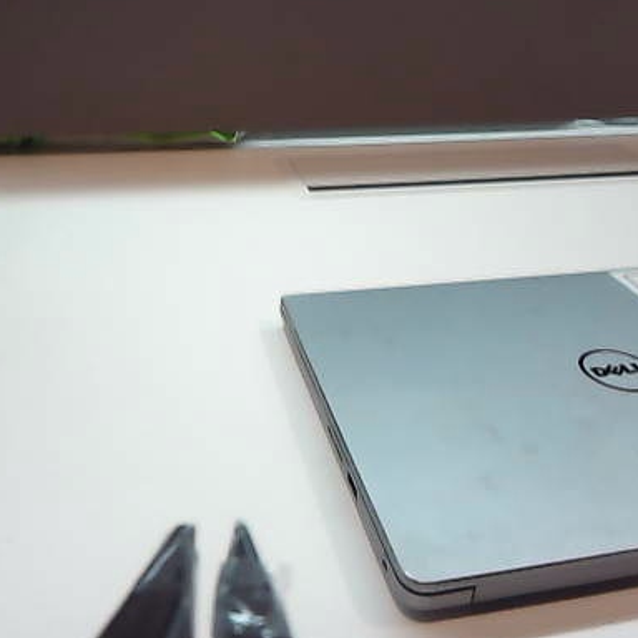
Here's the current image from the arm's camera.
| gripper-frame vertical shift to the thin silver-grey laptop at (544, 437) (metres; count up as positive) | -0.167 |
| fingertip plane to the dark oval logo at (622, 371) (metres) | 0.262 |
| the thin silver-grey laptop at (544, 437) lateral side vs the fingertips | right |
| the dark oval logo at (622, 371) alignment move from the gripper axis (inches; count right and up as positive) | [+7.3, -6.8] |
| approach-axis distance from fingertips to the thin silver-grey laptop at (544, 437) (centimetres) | 20.3 |
